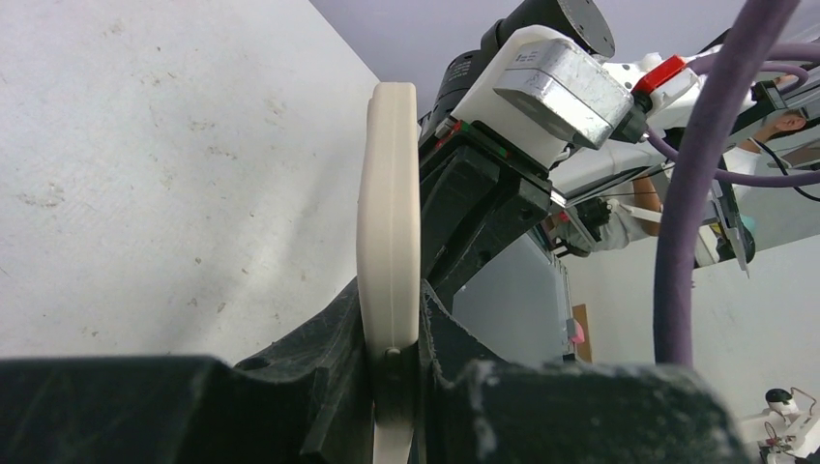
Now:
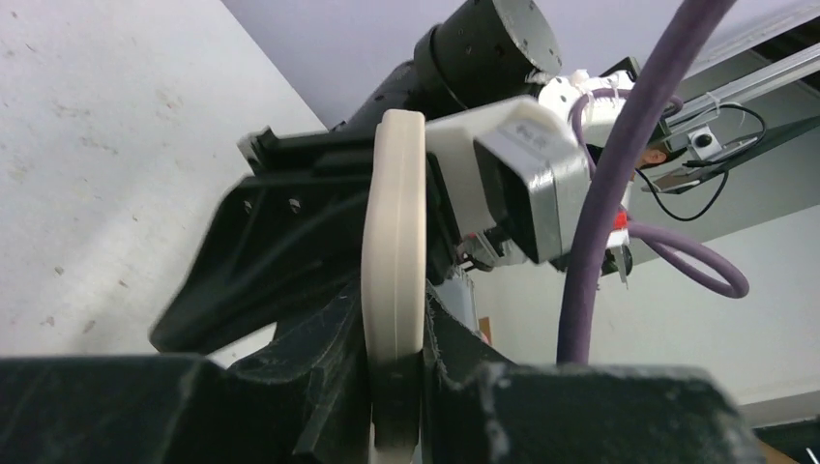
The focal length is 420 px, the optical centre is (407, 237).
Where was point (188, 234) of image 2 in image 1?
[294, 227]
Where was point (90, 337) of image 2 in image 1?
[223, 316]
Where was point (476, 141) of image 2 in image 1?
moved
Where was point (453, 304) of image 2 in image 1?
[544, 292]
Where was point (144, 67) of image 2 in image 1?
[254, 79]
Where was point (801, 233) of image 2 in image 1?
out of view
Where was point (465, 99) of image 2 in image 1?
moved
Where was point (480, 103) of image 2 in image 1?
hidden
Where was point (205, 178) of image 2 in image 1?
[307, 175]
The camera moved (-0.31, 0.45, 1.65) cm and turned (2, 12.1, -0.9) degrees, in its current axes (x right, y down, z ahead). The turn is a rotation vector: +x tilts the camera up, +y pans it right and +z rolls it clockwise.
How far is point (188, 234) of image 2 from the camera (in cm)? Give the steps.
Same point in image 1: (294, 227)
Lens distortion: small
Corrected for the turn = (294, 227) rotated by (-2, -12.1, 0.9) degrees = (192, 239)
Disparity in y = 239 - 234 = 5 px, too small to triangulate
Depth ~ 40.0 cm
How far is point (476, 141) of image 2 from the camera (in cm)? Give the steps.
Same point in image 1: it moved, so can't triangulate
Depth ~ 15.6 cm
